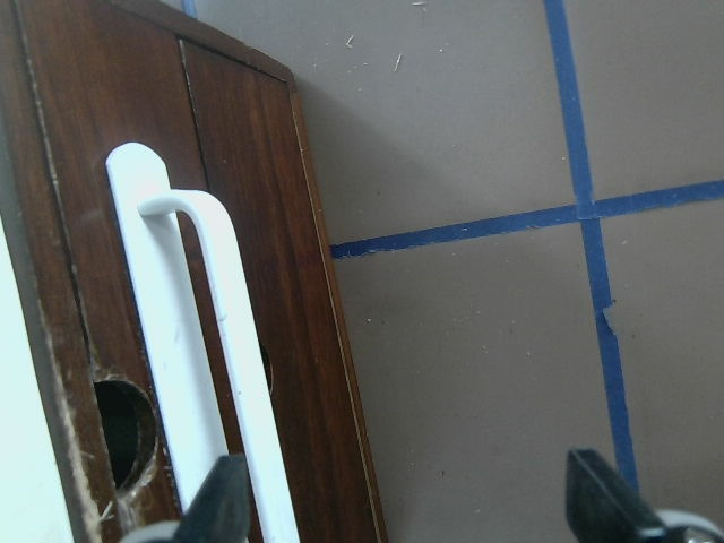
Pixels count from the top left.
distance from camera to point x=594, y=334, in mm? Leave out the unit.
283
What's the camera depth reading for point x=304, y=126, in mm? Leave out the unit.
305
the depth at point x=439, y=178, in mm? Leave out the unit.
307
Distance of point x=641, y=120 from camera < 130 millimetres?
No.
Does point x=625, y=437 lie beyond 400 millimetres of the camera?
No.
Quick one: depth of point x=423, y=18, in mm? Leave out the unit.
301
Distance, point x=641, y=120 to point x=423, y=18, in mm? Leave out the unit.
132
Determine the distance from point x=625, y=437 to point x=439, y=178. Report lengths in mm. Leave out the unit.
175
